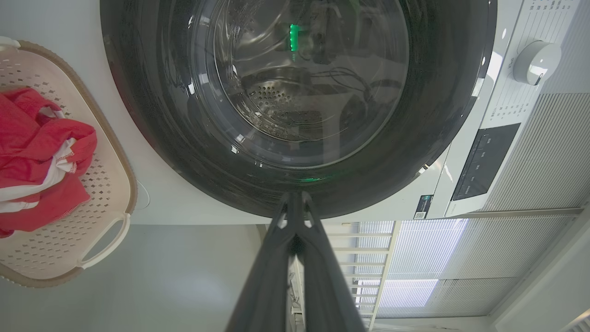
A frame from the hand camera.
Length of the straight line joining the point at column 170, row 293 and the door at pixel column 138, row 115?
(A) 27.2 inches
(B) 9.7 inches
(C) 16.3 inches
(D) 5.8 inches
A
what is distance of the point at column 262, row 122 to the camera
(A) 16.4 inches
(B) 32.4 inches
A
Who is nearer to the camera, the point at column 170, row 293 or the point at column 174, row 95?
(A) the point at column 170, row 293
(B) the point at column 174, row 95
B
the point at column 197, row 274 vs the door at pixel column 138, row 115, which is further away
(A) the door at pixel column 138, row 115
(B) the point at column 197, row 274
B
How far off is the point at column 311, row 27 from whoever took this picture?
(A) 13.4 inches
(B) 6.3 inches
A
